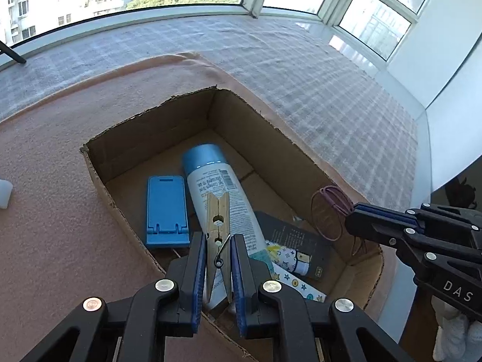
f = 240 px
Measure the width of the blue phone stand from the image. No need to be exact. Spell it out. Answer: Four centimetres
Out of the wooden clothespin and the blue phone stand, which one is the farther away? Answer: The blue phone stand
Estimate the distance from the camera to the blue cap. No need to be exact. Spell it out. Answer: Twenty-three centimetres
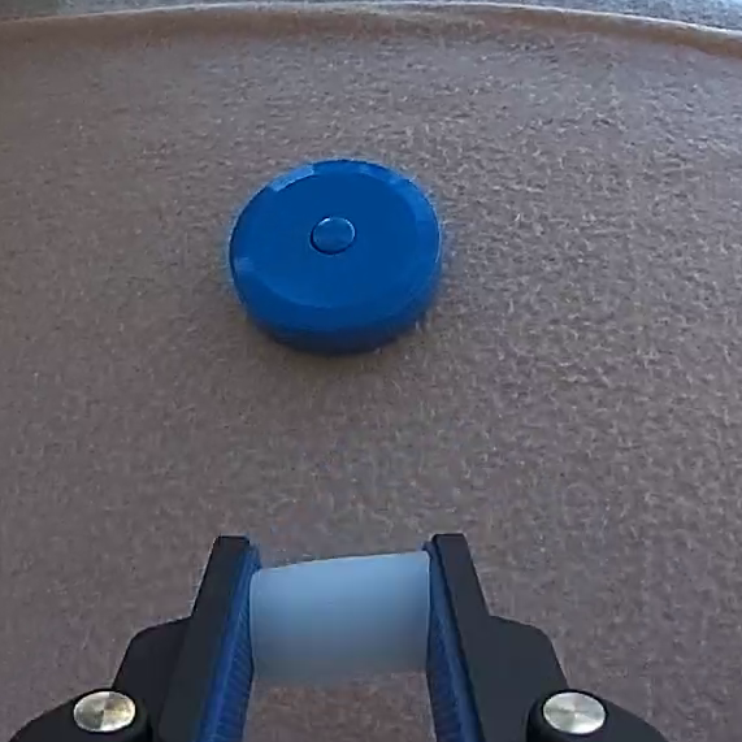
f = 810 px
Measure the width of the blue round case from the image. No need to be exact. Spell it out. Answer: Five centimetres
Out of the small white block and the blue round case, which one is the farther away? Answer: The blue round case
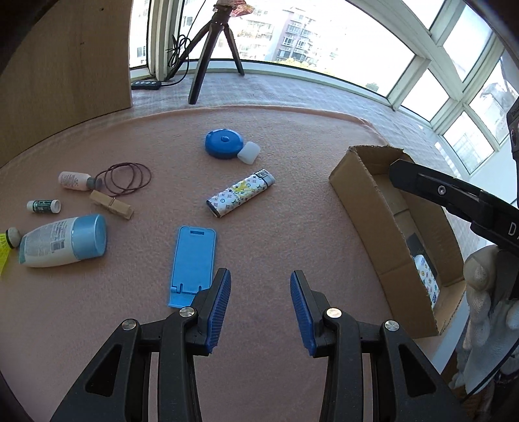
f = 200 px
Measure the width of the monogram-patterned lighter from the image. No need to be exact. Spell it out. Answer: Two centimetres
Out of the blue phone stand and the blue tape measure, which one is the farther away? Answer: The blue tape measure
